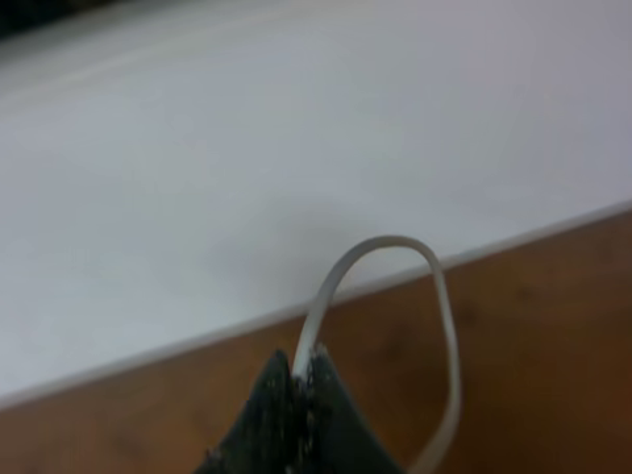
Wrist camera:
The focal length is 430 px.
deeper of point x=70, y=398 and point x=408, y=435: Point x=70, y=398
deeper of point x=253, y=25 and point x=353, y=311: Point x=353, y=311
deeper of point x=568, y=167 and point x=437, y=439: Point x=568, y=167
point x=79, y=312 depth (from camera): 0.47 m
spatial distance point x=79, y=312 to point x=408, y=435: 0.38 m
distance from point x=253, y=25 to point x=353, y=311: 0.35 m
